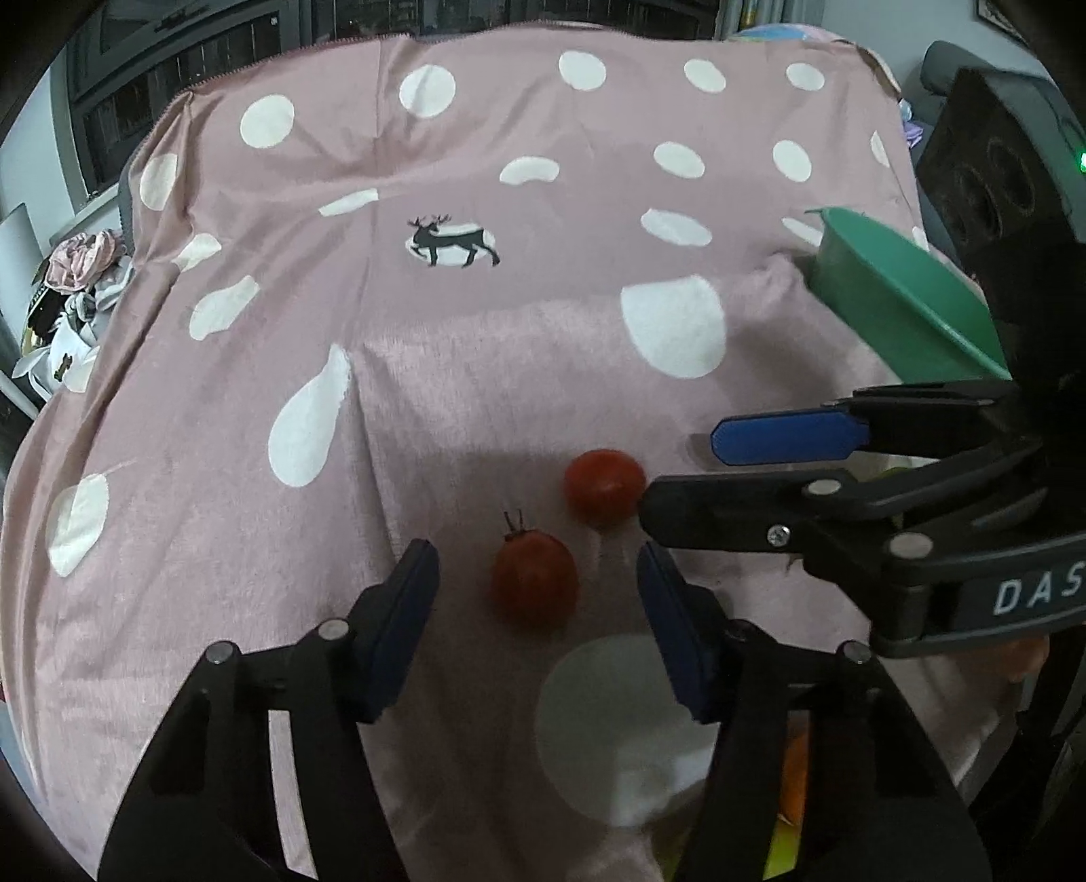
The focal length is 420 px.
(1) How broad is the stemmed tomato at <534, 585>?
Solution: approx. 2.8 centimetres
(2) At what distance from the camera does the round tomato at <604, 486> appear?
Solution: approx. 14.5 centimetres
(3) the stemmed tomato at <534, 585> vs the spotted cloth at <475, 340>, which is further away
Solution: the spotted cloth
